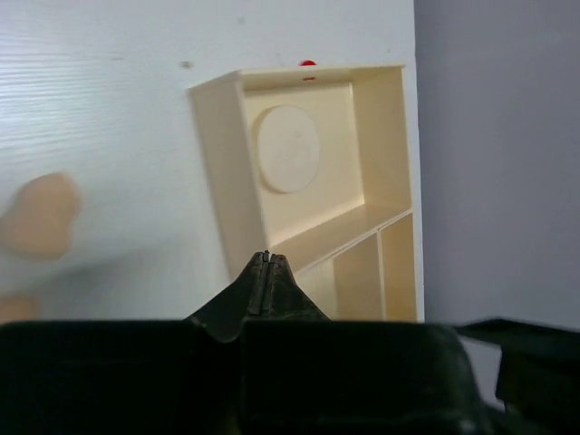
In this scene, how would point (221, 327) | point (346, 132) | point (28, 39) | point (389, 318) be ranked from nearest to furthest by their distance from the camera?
point (221, 327), point (28, 39), point (346, 132), point (389, 318)

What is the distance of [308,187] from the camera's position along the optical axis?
0.396 m

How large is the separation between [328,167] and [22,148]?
11.48 inches

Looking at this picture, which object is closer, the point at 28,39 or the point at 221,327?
the point at 221,327

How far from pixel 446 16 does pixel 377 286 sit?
1.379 ft

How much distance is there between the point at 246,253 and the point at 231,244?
0.86 inches

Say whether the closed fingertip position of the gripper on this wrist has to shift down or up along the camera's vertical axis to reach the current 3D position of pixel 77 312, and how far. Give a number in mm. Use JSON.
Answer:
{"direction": "down", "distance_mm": 49}

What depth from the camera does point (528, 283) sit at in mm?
554

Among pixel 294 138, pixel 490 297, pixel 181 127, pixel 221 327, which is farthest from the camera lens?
pixel 490 297

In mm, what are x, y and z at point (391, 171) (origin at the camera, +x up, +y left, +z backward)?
(59, -129, -424)

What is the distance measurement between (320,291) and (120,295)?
0.235 metres

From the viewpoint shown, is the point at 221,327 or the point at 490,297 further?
the point at 490,297

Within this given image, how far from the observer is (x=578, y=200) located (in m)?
0.479

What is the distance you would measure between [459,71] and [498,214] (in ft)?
0.749

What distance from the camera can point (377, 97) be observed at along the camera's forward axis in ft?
1.337

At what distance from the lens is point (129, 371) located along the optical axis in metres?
0.031

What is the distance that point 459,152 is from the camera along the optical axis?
56.6cm

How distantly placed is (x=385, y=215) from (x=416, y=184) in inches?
7.65

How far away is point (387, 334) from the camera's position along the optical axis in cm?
3.3

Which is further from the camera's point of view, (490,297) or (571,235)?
(490,297)

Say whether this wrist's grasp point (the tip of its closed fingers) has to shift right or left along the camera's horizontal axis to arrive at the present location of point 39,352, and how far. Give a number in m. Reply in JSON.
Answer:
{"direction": "left", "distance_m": 0.017}

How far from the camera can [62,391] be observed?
3.0 centimetres

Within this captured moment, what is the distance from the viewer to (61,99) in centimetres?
23.3

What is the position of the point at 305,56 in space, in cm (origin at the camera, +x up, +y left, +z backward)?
(17.5, -2.4, -37.6)

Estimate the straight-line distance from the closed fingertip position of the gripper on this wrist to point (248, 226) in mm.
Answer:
137

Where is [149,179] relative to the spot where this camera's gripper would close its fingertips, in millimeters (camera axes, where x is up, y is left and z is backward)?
(49, 100, -130)

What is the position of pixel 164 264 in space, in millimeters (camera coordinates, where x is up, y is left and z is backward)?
(-36, 99, -295)
